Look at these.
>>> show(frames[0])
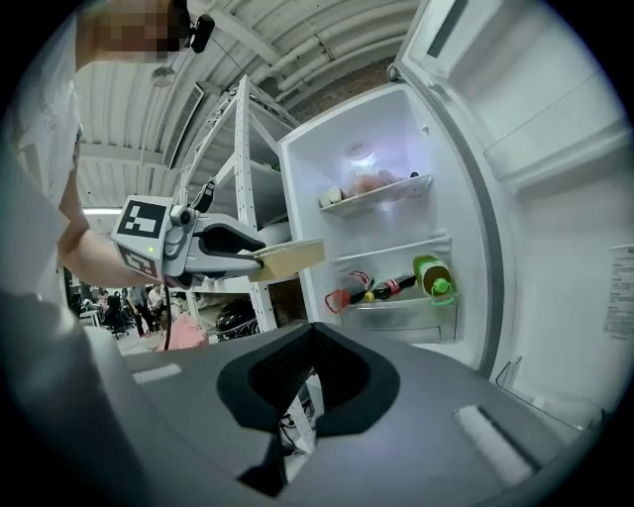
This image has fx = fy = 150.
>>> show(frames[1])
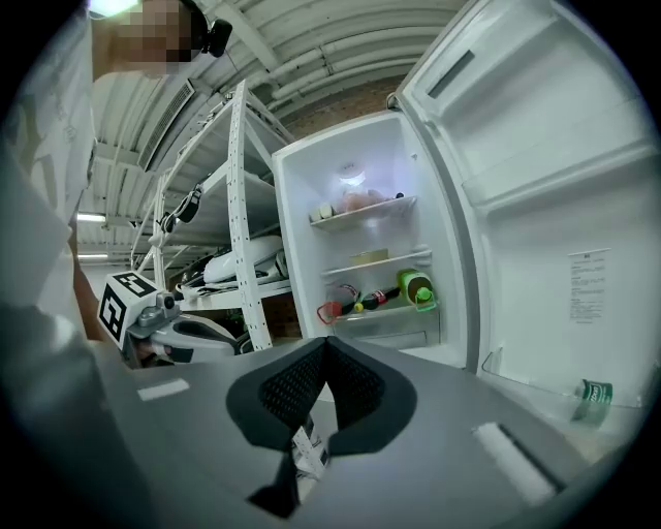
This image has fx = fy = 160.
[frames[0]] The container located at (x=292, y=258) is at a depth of 8.5 inches.
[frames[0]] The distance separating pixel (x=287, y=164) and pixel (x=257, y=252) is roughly 15.0 inches.
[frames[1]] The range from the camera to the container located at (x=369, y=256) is 22.4 inches.
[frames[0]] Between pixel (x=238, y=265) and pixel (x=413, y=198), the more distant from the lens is pixel (x=413, y=198).
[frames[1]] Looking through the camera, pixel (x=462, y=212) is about 9.9 inches away.
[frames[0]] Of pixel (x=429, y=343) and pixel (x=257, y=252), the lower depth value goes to pixel (x=257, y=252).
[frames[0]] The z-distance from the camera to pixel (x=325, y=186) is 24.9 inches.
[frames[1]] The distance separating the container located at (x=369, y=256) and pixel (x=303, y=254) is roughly 9.6 inches.
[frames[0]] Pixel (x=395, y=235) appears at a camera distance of 26.9 inches.
